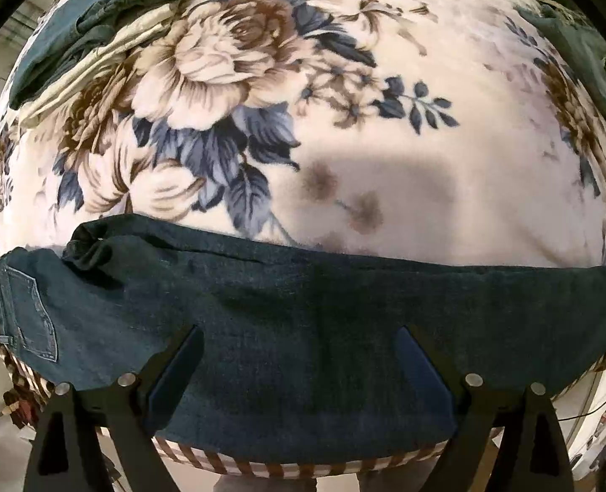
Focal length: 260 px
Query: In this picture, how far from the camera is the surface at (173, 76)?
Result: Looks like 0.232 meters.
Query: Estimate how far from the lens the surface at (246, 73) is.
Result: 0.229 meters or so.
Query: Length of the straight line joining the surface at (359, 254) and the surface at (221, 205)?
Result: Around 0.135 meters, point to point.
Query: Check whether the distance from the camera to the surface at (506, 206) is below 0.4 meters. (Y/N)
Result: Y
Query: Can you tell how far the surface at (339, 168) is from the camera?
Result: 0.223 meters from the camera.
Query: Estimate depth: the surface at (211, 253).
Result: Roughly 0.224 meters from the viewpoint.
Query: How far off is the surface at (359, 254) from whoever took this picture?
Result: It's about 0.221 meters away.
